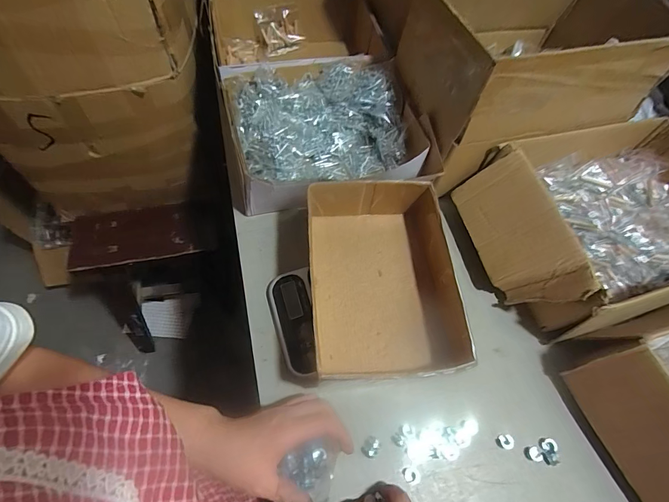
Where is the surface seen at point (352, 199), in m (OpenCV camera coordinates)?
(0.025, -0.072, 0.509)

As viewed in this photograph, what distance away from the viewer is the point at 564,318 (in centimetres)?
48.2

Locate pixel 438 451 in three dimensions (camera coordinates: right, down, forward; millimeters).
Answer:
(125, 241, 433)

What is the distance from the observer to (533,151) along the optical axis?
542 millimetres

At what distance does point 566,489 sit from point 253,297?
447mm

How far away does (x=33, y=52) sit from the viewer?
0.549m

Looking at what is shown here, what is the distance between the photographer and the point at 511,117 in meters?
0.486

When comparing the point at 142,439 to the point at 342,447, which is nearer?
the point at 142,439

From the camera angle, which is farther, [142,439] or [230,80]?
[230,80]

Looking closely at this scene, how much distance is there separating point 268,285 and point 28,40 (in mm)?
509

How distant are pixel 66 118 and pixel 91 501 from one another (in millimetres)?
680

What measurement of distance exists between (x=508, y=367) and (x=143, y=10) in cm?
76.5

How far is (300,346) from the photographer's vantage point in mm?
471

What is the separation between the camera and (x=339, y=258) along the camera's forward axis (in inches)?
19.94

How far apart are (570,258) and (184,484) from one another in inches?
18.49

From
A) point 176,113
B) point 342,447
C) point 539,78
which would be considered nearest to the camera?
point 342,447

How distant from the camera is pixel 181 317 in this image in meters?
1.309

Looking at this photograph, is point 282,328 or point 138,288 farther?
point 138,288

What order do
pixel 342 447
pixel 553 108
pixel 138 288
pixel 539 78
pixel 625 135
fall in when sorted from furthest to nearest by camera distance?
pixel 138 288, pixel 625 135, pixel 553 108, pixel 539 78, pixel 342 447

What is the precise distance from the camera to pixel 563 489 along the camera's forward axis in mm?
421

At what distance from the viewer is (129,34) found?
1.908 ft

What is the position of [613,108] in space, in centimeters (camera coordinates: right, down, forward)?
(40.4, -20.7, 52.3)

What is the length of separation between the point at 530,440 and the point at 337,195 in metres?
0.396
